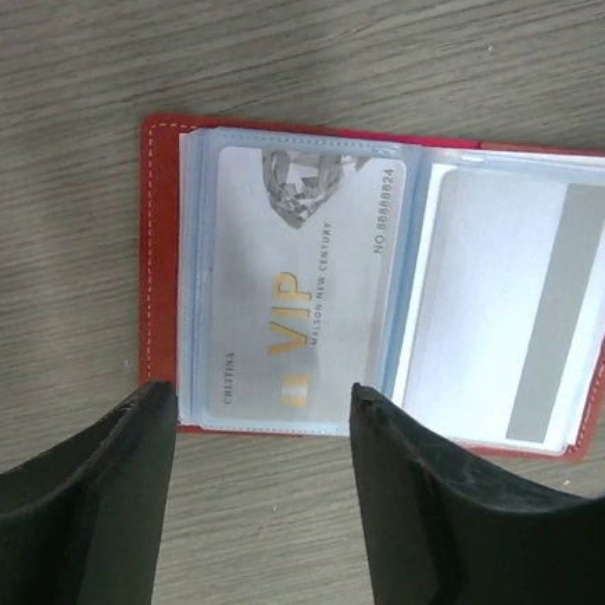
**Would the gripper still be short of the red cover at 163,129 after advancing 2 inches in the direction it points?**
yes

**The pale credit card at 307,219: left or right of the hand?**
Right for the pale credit card at 307,219.

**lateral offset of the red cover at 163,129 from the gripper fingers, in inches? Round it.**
1 inch to the left to line up with the red cover at 163,129.

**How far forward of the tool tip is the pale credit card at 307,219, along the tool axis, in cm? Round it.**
Estimated 5 centimetres.

